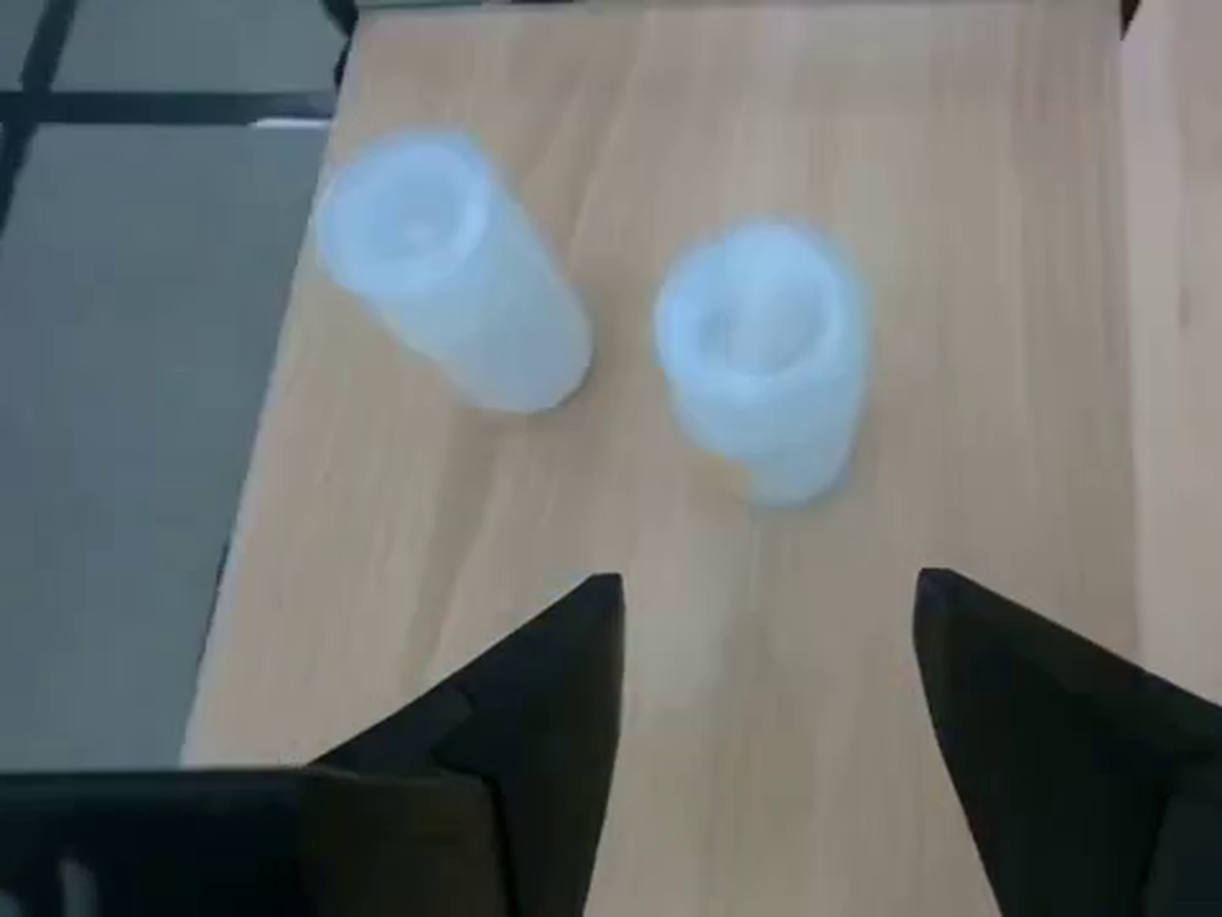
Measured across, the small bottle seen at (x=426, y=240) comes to 3 centimetres.
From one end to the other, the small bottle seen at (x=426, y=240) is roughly 6 centimetres.
